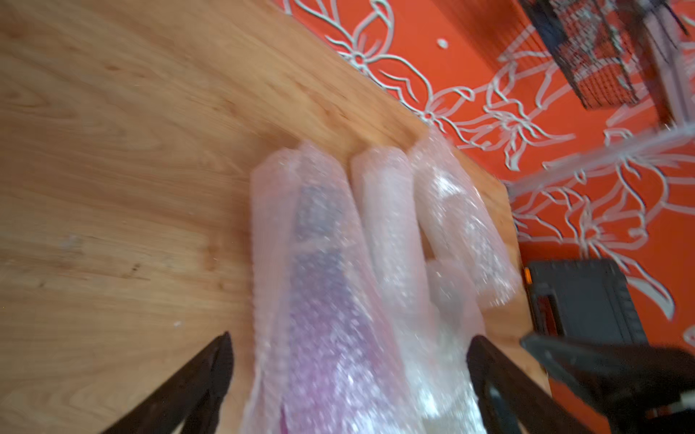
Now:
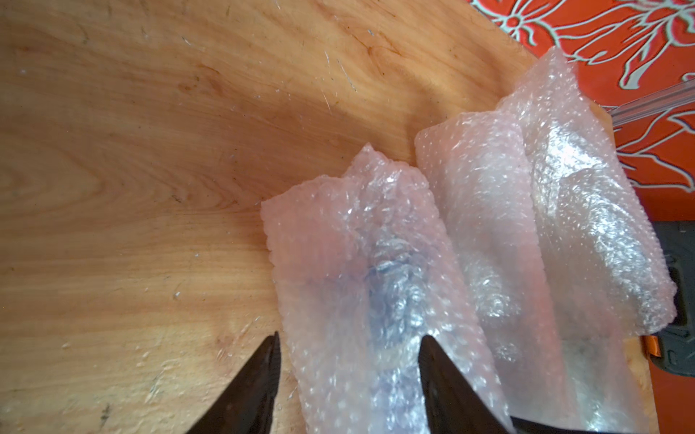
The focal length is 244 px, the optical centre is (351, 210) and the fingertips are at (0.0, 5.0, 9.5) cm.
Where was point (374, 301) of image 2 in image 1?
[299, 205]
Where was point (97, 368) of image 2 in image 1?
[137, 240]
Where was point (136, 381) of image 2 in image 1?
[157, 255]
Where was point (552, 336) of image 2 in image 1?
[420, 272]
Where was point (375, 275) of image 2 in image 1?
[301, 194]
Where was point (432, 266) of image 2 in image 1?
[334, 196]
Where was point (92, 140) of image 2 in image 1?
[162, 123]
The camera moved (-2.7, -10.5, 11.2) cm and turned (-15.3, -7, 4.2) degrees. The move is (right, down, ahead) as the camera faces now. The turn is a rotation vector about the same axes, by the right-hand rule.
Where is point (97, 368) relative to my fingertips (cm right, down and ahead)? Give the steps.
Same point in image 1: (137, 240)
Lens distortion: small
Without the rotation = (137, 240) rotated by (15.3, 7, -4.2) degrees = (186, 188)
Shift in y = 188 - 368 = -180 px
Pixels from centre = 188 - 210 = -22 px
Depth = (focal length · move down - pixels from centre · move ahead) / shift = (244 · (-10.5) - (-22) · 11.2) / (-180) = (-2562 - (-246.4)) / (-180) = -2315.6 / (-180) = 12.9 cm
Right of the camera ≈ -13.5 cm
Down from the camera ≈ 7.9 cm
From the fingertips = (right, down, depth) - fingertips = (-13.5, 7.9, 12.9) - (0.0, 5.0, 9.5) = (-13.5, 2.9, 3.4) cm
Between the fingers? no
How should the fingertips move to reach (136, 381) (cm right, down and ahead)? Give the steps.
Same point in image 1: (157, 255)
Lens distortion: small
Without the rotation = (157, 255) rotated by (15.3, 7, -4.2) degrees = (206, 200)
Shift in y = 200 - 381 = -181 px
Pixels from centre = 200 - 210 = -10 px
Depth = (focal length · move down - pixels from centre · move ahead) / shift = (244 · (-10.5) - (-10) · 11.2) / (-181) = (-2562 - (-112)) / (-181) = -2450 / (-181) = 13.5 cm
Right of the camera ≈ -11.9 cm
Down from the camera ≈ 8.9 cm
From the fingertips = (right, down, depth) - fingertips = (-11.9, 8.9, 13.5) - (0.0, 5.0, 9.5) = (-11.9, 3.9, 4.0) cm
Between the fingers? no
